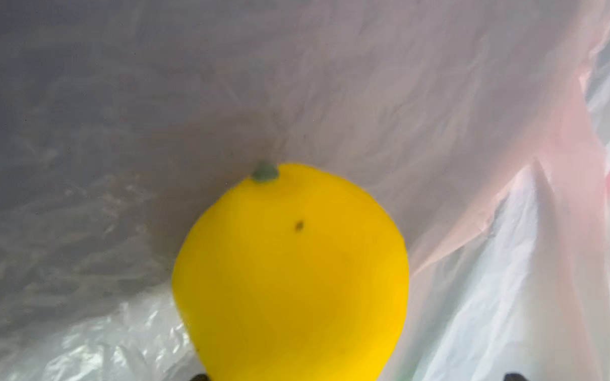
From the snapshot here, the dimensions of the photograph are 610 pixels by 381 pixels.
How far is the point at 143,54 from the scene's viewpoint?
0.286ft

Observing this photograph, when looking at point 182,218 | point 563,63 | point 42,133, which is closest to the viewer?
point 42,133

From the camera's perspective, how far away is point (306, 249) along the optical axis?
8.3 centimetres

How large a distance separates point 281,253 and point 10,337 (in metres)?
0.071

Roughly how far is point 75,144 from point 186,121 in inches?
0.95

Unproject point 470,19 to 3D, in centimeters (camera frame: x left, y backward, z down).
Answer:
(-6.8, -13.3, -6.6)

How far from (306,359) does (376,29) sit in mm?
99

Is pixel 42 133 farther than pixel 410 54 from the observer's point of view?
No

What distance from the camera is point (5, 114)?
7.9 cm

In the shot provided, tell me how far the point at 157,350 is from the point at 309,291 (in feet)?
0.222

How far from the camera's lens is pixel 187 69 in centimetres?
9.2

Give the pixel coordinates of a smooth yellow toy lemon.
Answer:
(292,300)

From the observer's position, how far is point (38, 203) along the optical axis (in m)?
0.088

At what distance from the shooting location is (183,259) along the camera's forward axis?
0.302ft

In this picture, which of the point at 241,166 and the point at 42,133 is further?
the point at 241,166

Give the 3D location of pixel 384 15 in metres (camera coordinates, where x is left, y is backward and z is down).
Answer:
(-0.028, -0.114, -0.055)

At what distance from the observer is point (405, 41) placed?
0.122 m

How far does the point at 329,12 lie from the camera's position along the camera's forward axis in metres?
0.105
